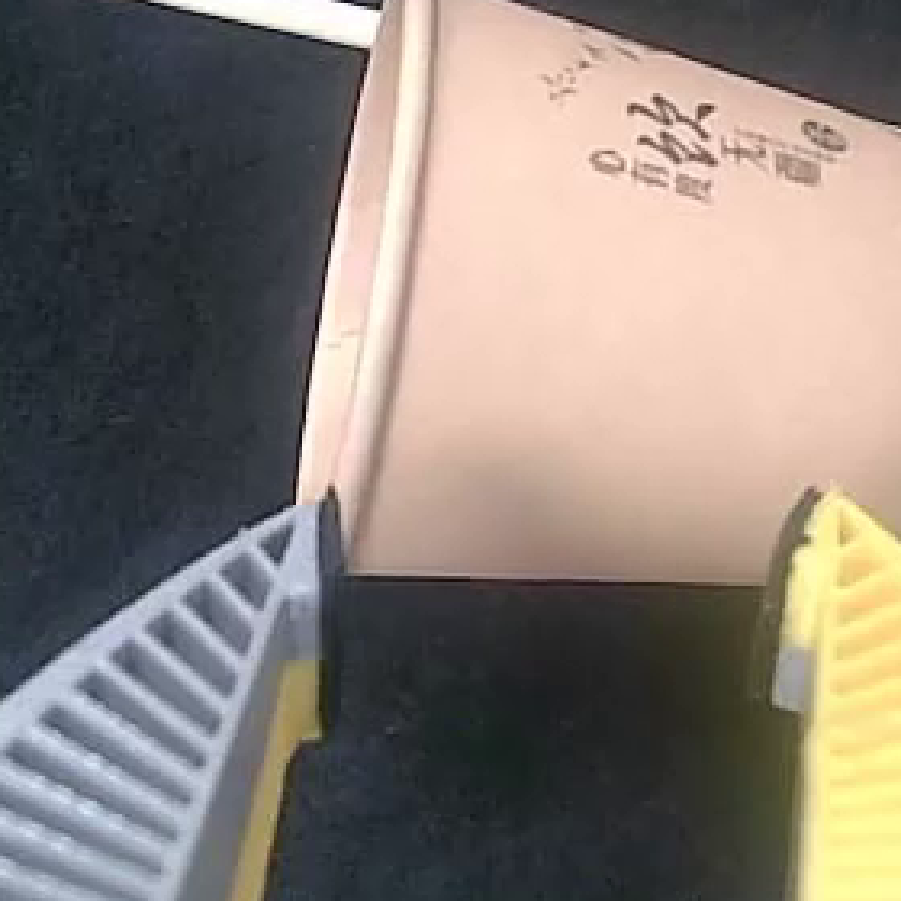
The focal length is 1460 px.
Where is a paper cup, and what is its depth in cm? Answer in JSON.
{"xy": [645, 294], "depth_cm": 14.7}
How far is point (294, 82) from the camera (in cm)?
22.1
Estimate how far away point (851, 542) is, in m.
0.12
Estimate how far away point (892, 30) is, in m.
0.23
